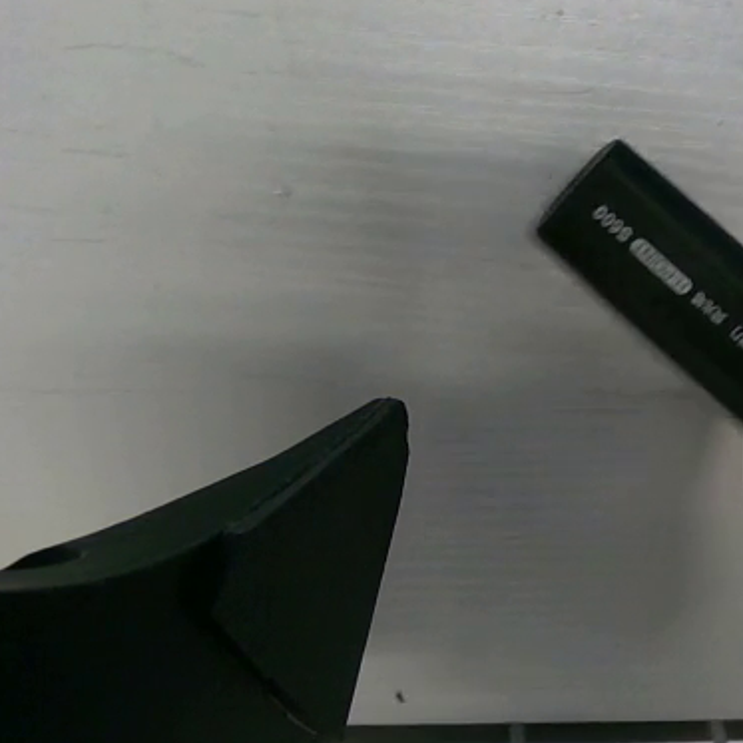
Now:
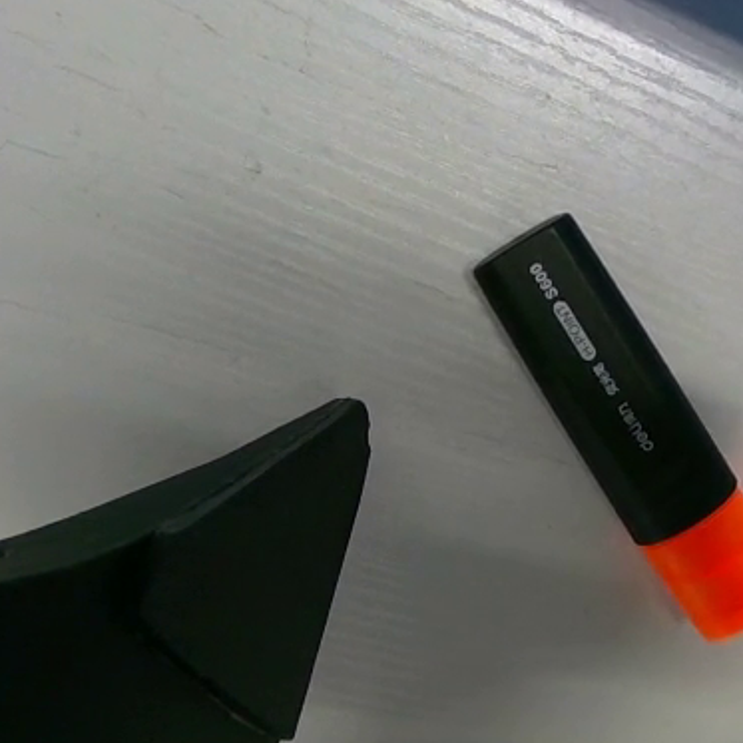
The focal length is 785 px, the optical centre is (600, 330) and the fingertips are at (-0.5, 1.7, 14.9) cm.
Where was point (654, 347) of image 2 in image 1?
out of view
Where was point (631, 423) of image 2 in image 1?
out of view
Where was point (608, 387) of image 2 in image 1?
[714, 315]
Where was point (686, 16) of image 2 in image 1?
out of view
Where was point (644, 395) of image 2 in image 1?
out of view
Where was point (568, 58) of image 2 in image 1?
out of view
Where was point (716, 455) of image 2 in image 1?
out of view
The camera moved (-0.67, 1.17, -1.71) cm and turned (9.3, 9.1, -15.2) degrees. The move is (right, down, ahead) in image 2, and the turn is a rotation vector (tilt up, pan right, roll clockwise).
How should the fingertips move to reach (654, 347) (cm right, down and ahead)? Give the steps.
Same point in image 1: out of view, so can't triangulate
Depth by eye ≈ 17.1 cm
Right of the camera = (x - centre x) * depth / focal length = (654 - 600) * 17.1 / 785 = 1.2 cm
Down from the camera = (y - centre y) * depth / focal length = (347 - 330) * 17.1 / 785 = 0.4 cm
From the fingertips = (right, down, depth) - fingertips = (1.2, 0.4, 17.1) - (-0.5, 1.7, 14.9) = (1.7, -1.3, 2.2) cm
Between the fingers? no
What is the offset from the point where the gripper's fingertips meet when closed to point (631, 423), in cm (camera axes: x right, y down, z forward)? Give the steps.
Same point in image 1: out of view, so can't triangulate
Depth by eye ≈ 16.7 cm
Right of the camera = (x - centre x) * depth / focal length = (631 - 600) * 16.7 / 785 = 0.7 cm
Down from the camera = (y - centre y) * depth / focal length = (423 - 330) * 16.7 / 785 = 2.0 cm
From the fingertips = (right, down, depth) - fingertips = (0.7, 2.0, 16.7) - (-0.5, 1.7, 14.9) = (1.2, 0.3, 1.8) cm
Between the fingers? maybe
